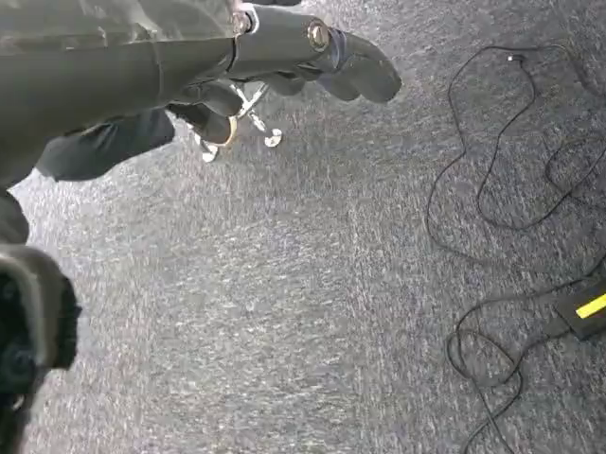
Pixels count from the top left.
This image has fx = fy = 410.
Of the point at [156, 333] and the power adapter at [601, 302], the one nearer the lens is the power adapter at [601, 302].
In terms of distance to the camera, between the point at [489, 257] and the point at [283, 253] the larger belongs to the point at [283, 253].
Seen from the camera, the point at [584, 385] lies at a depth of 552 mm.
